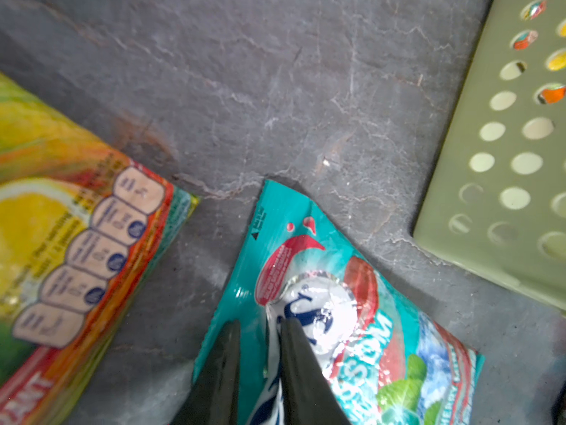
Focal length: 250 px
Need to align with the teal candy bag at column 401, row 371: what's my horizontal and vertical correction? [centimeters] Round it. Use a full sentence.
The end effector points straight at the teal candy bag at column 401, row 371 after shifting 6cm to the right and 2cm down.
